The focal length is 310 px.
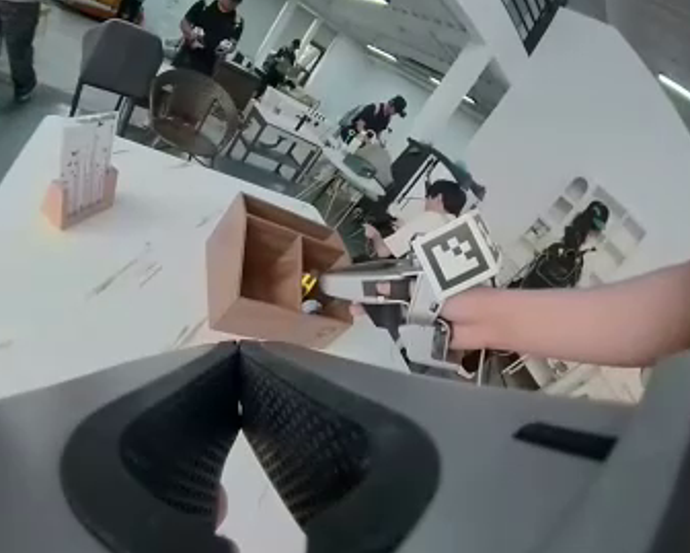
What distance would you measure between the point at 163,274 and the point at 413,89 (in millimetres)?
6020

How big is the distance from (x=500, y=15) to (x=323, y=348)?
387.9 centimetres

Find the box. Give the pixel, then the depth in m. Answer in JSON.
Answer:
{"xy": [255, 276], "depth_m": 0.477}

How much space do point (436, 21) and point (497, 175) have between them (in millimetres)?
2257

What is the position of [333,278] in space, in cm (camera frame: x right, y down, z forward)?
(-1.3, 0.3, 38.6)

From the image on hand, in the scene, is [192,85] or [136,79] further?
[192,85]

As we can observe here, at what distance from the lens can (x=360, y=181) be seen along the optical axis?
6.338 feet

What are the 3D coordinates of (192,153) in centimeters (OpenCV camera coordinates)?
(-75.8, -61.6, 135.3)

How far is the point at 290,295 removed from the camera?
0.435 m

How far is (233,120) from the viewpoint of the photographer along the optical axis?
154.0cm

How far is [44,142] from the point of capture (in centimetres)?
30.6

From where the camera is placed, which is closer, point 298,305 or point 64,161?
point 64,161

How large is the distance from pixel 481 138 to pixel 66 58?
523.0cm

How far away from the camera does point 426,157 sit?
2.877m

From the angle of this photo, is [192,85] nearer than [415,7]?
Yes

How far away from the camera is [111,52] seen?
0.917m

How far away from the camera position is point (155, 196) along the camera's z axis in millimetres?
439

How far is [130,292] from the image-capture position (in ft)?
1.028
